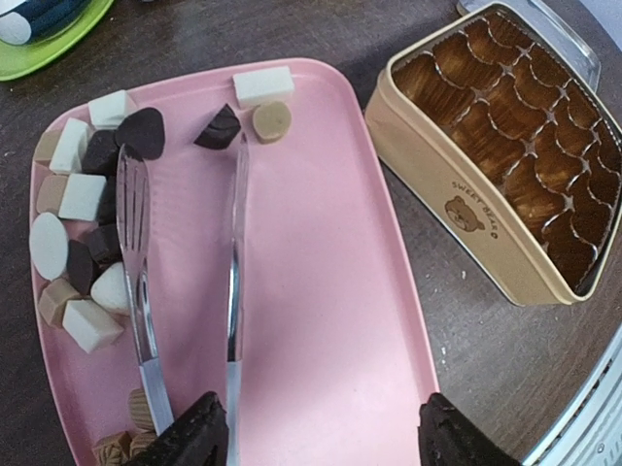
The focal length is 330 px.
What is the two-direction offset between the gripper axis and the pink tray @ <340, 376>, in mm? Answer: The gripper should go 10 millimetres to the right and 52 millimetres down.
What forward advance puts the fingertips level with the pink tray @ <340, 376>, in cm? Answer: Still 6.3 centimetres.
